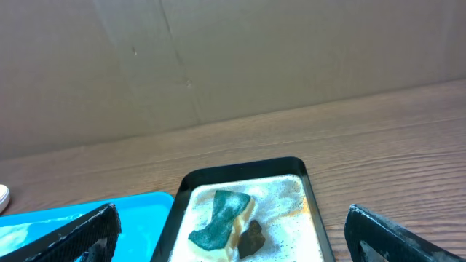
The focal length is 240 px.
From the end effector fingertips to the sponge it is 19 cm.
The axial distance from the jaws to the smaller black tray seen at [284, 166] is 24 cm.
Measured left/right from the fingertips, the smaller black tray sits 8 cm to the right.
